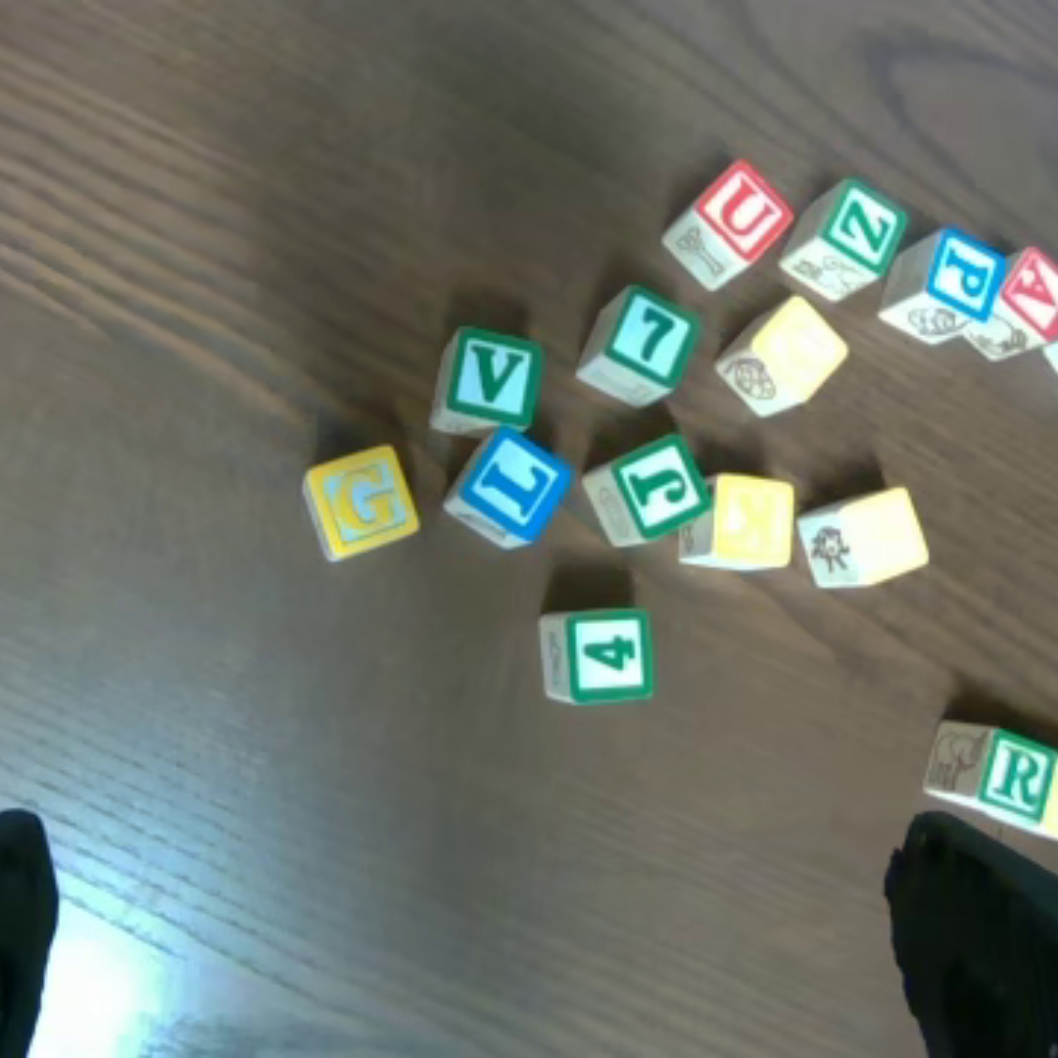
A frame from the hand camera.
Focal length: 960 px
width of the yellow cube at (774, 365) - 4.0 cm
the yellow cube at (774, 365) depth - 34.8 cm
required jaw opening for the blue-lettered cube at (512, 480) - 3.4 cm
